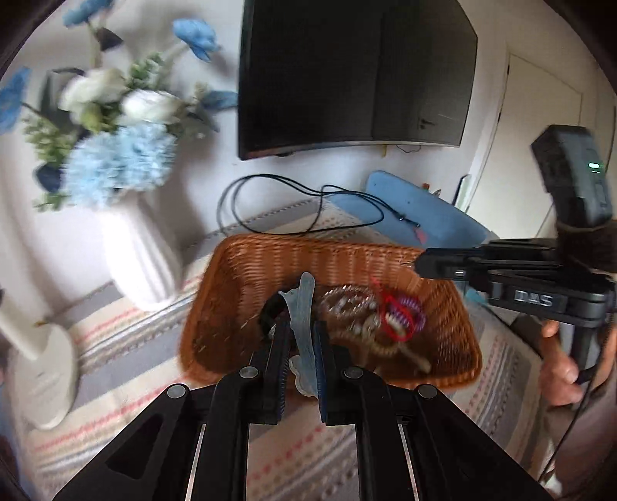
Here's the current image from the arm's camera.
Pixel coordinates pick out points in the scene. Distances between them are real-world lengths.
Measured point to point, the spot at (358,403) and the spot at (258,118) are 0.263 metres apart.
From the viewpoint of this photo, the spot at (467,164) is 1.502 metres away.
Along the depth axis, the spot at (420,283) lies beyond the spot at (114,359) by 0.099 metres.
The spot at (409,230) appears at a camera distance of 0.467 metres.
The depth of the spot at (358,403) is 0.066 metres.
The camera is separated from the spot at (258,118) by 0.220 metres.
Seen from the camera, the spot at (307,358) lies at a depth of 0.117 metres.
